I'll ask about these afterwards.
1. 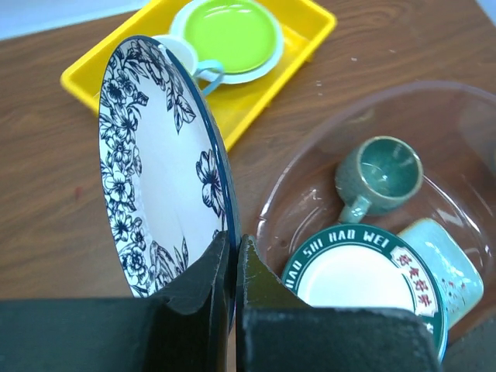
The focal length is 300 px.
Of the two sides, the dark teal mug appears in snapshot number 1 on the right.
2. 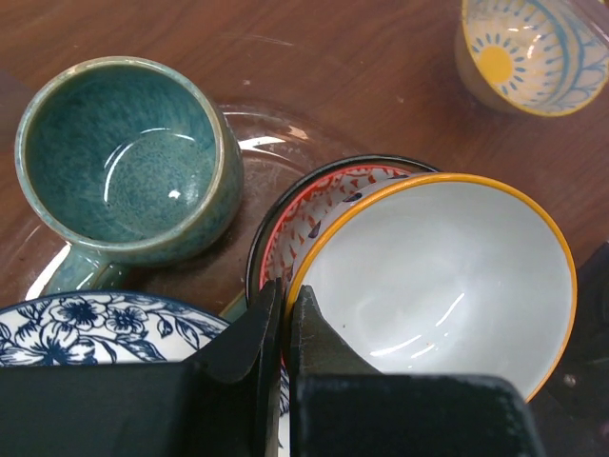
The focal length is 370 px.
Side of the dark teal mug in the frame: left.
